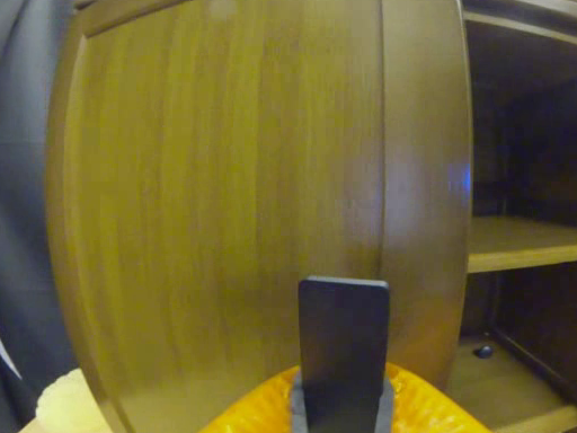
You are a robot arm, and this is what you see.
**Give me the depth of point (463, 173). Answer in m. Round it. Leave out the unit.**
0.14

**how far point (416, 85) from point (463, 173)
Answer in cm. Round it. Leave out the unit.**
5

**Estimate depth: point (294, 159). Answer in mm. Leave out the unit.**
168

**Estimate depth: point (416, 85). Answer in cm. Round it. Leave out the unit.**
14

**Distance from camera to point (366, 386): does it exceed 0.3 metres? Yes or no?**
No.

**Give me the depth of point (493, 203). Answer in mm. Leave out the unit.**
581

